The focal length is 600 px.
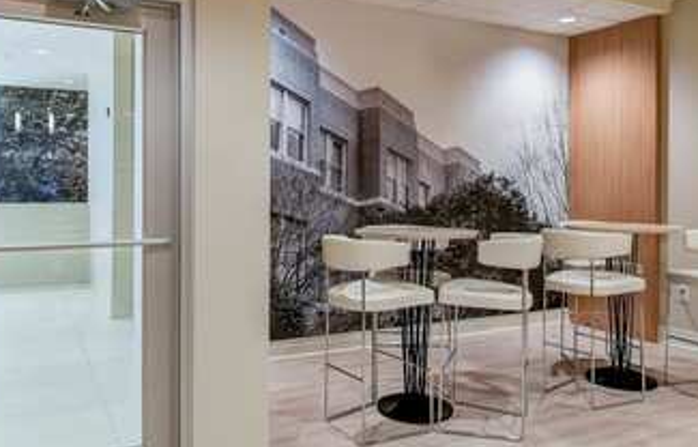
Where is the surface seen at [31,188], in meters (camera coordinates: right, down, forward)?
(-1.31, -0.15, 2.36)

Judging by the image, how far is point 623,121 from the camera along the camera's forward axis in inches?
229

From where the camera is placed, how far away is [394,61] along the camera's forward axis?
5222 millimetres

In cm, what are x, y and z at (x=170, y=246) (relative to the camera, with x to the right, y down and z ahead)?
(-79, 10, 261)

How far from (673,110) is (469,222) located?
2027 mm

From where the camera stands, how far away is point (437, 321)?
18.4ft

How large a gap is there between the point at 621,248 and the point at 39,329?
3.22 meters

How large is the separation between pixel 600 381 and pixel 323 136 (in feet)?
8.78

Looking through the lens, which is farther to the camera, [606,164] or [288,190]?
[606,164]

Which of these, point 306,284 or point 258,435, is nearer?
point 258,435

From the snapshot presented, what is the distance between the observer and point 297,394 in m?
4.06

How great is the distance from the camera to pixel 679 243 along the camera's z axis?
5.56m

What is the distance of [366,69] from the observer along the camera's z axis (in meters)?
5.07

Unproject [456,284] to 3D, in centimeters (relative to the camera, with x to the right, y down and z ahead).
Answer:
(62, 35, 370)

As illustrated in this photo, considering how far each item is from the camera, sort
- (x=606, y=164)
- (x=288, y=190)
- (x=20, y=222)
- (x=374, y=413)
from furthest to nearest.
(x=606, y=164) → (x=288, y=190) → (x=374, y=413) → (x=20, y=222)

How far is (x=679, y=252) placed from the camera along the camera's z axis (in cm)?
558

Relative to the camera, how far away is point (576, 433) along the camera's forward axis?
361 centimetres

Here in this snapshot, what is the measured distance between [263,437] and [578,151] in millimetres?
4679

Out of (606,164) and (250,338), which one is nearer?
(250,338)

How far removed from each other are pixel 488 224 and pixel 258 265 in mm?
3581

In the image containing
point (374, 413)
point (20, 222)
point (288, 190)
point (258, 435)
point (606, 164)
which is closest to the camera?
point (20, 222)

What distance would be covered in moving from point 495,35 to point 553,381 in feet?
10.5

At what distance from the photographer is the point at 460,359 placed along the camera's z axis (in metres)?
4.98
